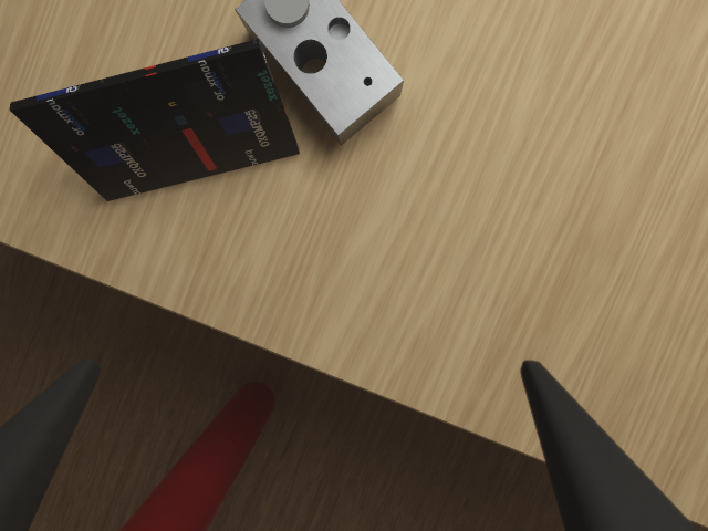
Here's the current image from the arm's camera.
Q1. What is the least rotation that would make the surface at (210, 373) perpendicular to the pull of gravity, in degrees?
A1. 0 degrees.

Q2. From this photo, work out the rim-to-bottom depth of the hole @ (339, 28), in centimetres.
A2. 1.1 cm.

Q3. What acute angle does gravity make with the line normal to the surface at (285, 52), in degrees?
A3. 0 degrees.

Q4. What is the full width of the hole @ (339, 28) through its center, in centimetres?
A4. 1.8 cm.

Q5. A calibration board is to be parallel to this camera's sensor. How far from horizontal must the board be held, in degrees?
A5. 4 degrees.

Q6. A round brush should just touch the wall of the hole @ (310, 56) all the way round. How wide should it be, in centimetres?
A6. 2.6 cm.

